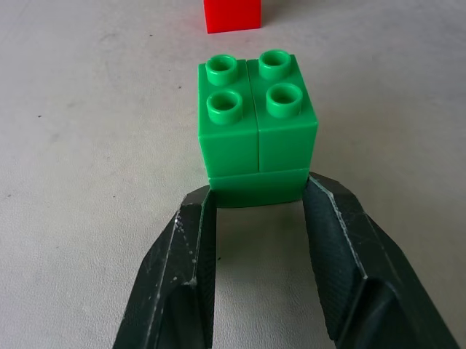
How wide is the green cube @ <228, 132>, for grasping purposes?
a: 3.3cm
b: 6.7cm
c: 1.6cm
c: 1.6cm
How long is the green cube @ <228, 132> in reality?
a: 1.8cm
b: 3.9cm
b: 3.9cm
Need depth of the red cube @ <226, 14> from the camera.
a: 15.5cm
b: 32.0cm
a: 15.5cm
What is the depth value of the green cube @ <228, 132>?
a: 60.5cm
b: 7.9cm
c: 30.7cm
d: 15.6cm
b: 7.9cm
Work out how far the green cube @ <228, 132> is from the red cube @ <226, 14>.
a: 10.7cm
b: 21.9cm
a: 10.7cm
